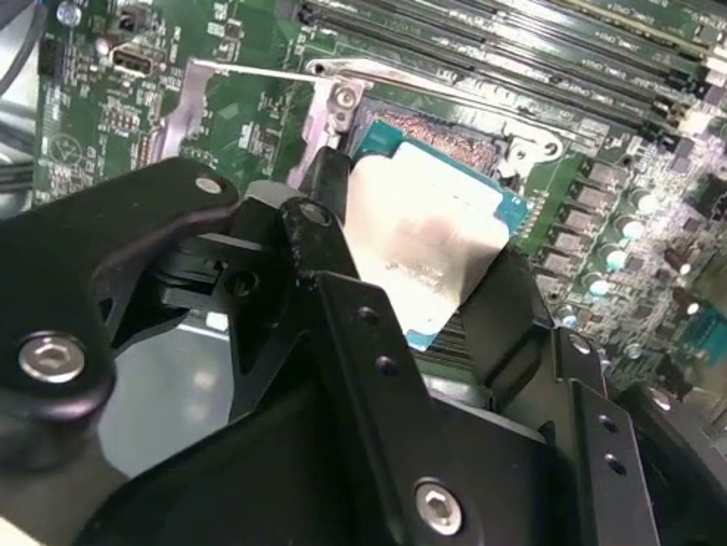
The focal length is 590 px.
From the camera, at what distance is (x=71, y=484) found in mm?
61

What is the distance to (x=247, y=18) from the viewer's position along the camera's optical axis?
20.4 cm

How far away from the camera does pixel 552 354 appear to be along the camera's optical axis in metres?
0.11

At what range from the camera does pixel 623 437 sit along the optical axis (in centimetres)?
9.2

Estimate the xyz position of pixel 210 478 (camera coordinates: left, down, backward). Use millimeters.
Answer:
(16, 22, -63)

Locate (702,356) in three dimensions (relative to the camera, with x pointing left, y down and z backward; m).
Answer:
(-0.161, 0.040, -0.272)

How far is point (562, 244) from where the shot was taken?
0.792 feet

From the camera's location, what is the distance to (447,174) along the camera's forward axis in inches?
5.40

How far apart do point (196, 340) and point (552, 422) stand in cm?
18.8

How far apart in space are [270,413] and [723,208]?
225mm

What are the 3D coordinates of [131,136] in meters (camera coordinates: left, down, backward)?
(0.090, -0.053, -0.226)

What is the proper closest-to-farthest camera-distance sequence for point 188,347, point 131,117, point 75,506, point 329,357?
point 75,506
point 329,357
point 131,117
point 188,347

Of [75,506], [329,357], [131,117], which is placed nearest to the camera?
[75,506]

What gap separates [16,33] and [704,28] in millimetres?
256

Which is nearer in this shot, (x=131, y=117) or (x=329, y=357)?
(x=329, y=357)

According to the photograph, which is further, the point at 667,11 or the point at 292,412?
the point at 667,11

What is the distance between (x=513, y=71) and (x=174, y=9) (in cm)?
12.4

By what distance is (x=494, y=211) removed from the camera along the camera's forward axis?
0.14 meters

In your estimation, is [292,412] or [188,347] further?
[188,347]

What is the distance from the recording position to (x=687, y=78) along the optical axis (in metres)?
0.20

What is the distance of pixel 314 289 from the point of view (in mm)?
89

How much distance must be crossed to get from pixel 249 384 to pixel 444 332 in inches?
6.97

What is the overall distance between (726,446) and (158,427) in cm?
23.4
